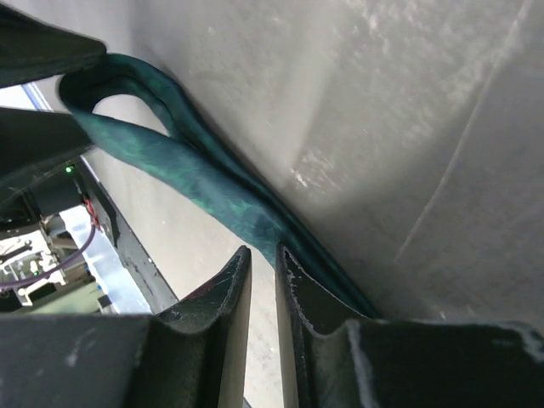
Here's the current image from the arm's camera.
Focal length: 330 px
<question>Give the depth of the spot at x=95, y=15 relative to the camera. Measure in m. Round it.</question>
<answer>0.21</answer>
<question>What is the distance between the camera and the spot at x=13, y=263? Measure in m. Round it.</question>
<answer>3.30</answer>
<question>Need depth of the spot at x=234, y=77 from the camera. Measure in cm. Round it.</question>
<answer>13</answer>
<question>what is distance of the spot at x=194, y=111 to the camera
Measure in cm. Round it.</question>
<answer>16</answer>
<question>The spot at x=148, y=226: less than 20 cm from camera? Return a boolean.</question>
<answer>false</answer>
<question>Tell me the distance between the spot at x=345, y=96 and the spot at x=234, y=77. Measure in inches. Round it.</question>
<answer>2</answer>
